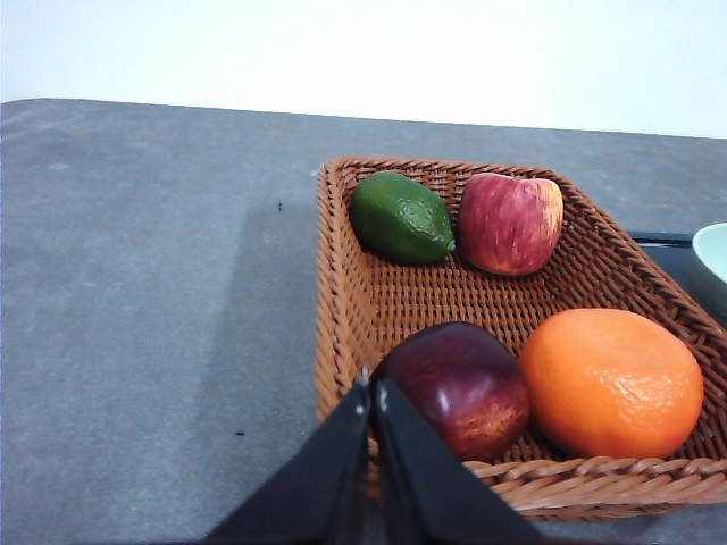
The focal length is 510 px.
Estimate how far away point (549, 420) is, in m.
0.224
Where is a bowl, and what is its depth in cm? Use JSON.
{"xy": [708, 271], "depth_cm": 31.3}
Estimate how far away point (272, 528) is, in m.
0.070
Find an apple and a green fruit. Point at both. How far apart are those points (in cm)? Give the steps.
Apple: at (511, 216), depth ≈ 33.5 cm
Green fruit: at (400, 218), depth ≈ 35.0 cm
Gap in the image plane ≈ 7.1 cm
Depth gap = 35.0 - 33.5 = 1.5 cm
Distance = sqrt(gap in the image plane^2 + depth gap^2) = sqrt(7.1^2 + 1.5^2) = 7.3 cm
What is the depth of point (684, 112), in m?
0.748
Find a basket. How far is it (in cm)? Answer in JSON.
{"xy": [375, 301], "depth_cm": 33.6}
